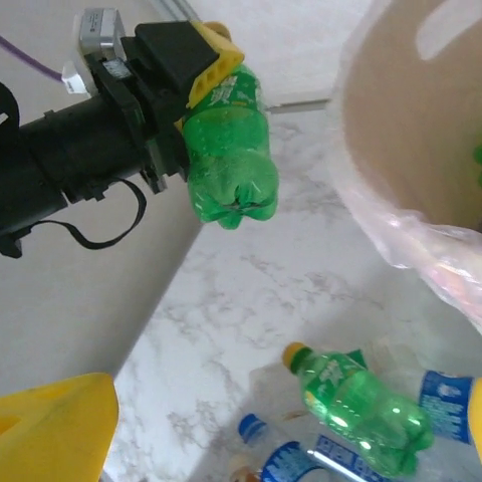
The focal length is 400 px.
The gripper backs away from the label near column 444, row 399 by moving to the left.
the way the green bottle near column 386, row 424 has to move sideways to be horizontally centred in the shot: left.
